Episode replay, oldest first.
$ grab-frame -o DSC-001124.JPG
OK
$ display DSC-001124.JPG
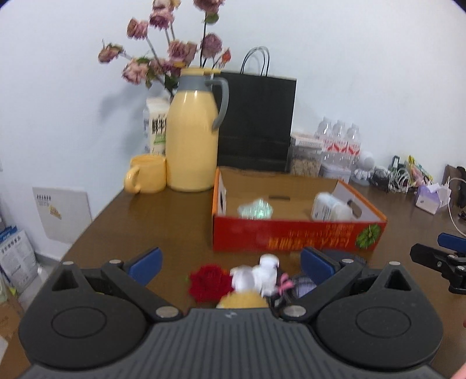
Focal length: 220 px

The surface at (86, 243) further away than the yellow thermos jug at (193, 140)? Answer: no
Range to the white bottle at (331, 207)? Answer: 0.398 metres
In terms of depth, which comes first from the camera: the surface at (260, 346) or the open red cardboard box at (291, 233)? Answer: the surface at (260, 346)
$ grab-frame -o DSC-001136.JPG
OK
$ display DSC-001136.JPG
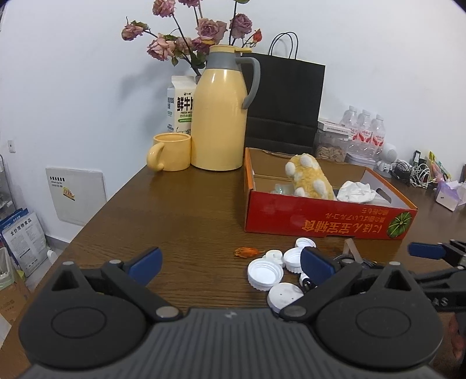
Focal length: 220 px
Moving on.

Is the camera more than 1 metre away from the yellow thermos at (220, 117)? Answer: no
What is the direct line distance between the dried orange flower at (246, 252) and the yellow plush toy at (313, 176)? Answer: 0.150 metres
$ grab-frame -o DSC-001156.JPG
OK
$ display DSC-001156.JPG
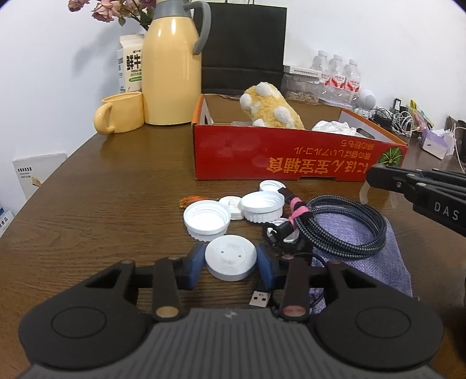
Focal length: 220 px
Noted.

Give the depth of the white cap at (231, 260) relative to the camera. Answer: 0.150 metres
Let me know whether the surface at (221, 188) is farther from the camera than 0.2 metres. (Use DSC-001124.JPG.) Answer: yes
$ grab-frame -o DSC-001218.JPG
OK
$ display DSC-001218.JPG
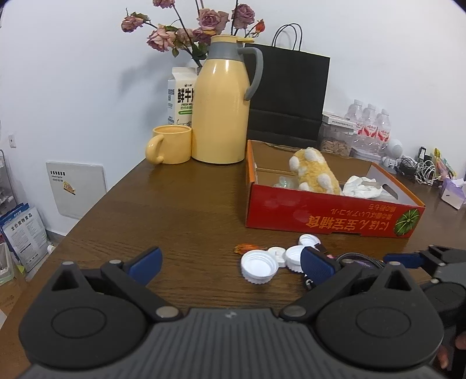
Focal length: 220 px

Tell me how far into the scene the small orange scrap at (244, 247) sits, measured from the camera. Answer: 0.259 metres
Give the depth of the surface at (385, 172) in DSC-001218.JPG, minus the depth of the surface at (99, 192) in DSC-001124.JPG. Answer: -0.425 metres
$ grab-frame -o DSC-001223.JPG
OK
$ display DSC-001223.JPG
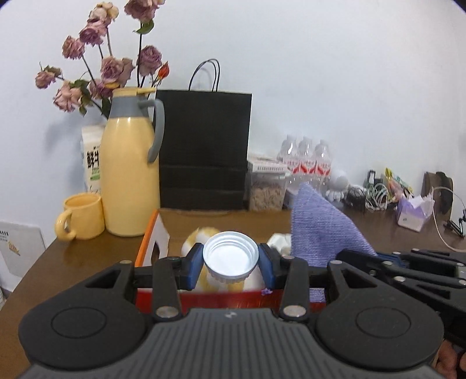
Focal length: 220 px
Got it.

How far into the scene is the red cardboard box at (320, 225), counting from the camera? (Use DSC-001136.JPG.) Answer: 0.312 metres
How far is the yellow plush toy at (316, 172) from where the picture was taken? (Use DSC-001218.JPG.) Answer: 0.290 metres
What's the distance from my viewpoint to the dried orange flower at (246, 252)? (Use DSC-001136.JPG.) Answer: 0.273 metres
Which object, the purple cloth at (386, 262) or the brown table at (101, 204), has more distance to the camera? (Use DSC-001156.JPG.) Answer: the brown table
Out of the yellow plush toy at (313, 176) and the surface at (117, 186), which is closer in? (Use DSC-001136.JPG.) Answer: the yellow plush toy at (313, 176)
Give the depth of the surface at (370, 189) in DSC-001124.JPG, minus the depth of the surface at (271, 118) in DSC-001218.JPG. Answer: 0.119 metres
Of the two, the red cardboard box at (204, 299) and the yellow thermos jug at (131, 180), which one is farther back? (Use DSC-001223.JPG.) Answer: the yellow thermos jug
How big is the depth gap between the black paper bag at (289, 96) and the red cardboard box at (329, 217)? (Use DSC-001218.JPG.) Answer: 0.278 metres
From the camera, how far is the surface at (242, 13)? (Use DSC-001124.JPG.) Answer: 0.571 metres
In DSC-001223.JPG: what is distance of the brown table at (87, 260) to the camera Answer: 0.335 metres
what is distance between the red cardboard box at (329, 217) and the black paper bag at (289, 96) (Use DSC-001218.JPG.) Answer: 0.423 metres
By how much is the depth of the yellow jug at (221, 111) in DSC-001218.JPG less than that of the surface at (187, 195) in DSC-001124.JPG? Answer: 0.072 metres
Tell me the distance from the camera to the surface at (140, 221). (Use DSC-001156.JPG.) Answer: 0.201 metres
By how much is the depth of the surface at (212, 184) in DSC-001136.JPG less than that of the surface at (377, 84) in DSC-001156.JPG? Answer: 0.166 metres
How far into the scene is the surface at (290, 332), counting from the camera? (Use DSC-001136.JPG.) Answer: 0.050 metres
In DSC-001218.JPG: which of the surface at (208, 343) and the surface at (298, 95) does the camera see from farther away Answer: the surface at (298, 95)
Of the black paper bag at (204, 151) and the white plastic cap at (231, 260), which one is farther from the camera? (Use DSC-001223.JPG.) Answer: the black paper bag
